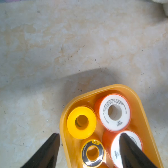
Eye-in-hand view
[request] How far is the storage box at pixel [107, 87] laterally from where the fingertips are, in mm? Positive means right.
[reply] +31
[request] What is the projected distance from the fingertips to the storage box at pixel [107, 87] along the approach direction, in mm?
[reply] 99
